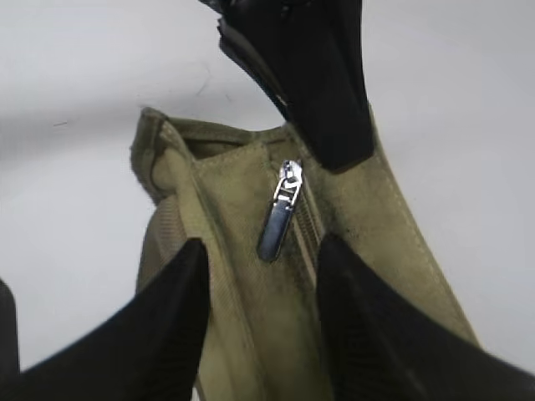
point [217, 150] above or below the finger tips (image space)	above
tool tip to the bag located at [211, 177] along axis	8 centimeters
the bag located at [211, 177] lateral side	left
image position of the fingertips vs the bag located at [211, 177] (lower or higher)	lower
